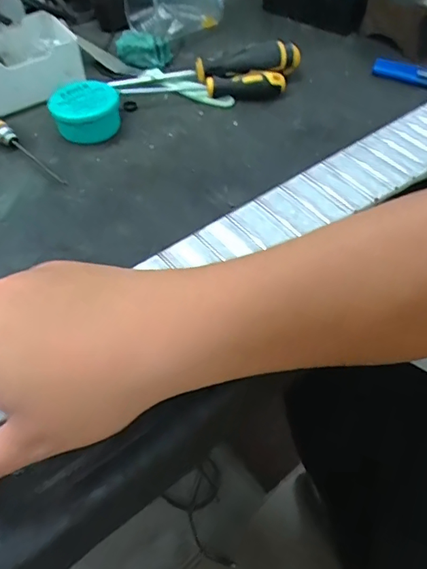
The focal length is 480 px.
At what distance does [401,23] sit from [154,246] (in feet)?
1.276

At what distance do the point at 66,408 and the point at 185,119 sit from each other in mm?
339

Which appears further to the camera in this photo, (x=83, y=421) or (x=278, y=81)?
(x=278, y=81)

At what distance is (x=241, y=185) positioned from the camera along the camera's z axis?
427 millimetres

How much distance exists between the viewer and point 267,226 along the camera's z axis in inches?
13.47

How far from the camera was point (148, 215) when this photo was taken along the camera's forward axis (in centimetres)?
39.9

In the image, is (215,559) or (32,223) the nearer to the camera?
(32,223)

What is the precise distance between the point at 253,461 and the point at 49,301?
0.841m

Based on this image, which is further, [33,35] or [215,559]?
[215,559]

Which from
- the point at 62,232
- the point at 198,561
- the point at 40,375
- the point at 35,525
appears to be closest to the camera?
the point at 40,375

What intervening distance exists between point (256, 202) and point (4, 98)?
298 millimetres

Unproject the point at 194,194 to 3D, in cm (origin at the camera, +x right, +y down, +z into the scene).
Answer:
(-1.6, -7.7, 41.6)

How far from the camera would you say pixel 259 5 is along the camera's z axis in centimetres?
62.7

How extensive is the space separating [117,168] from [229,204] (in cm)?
11.2

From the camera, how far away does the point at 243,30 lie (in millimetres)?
616

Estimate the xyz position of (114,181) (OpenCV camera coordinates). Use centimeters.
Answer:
(-8.8, -9.2, 43.2)

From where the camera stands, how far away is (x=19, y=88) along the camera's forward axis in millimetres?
488

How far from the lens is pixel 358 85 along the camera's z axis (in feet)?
1.685

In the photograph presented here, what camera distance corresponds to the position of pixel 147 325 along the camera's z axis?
233mm

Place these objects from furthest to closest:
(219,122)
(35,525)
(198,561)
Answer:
(198,561) > (219,122) > (35,525)

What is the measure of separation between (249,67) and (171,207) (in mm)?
218

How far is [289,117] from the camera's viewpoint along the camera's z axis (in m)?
0.477

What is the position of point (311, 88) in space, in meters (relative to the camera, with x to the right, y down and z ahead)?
(0.103, -0.206, 0.506)
